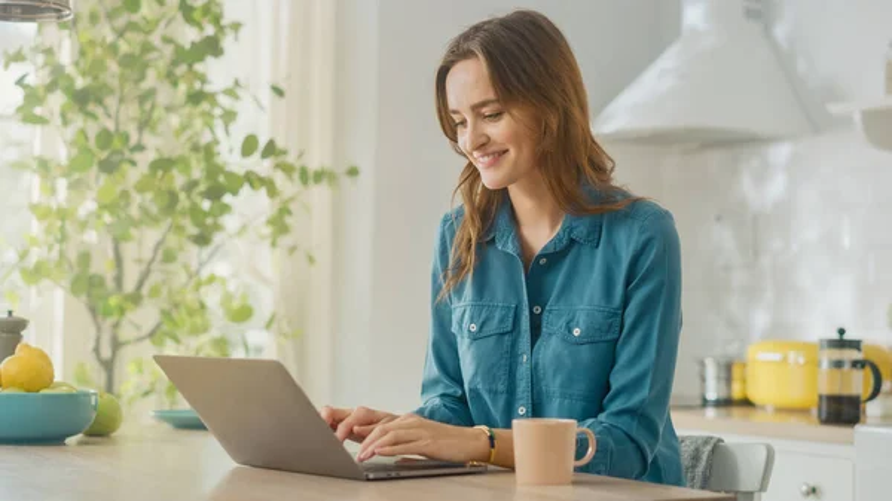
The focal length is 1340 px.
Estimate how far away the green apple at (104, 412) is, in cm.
221.7
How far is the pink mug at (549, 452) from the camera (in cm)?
153.2
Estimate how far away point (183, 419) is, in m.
2.412
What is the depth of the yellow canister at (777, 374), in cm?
360.5
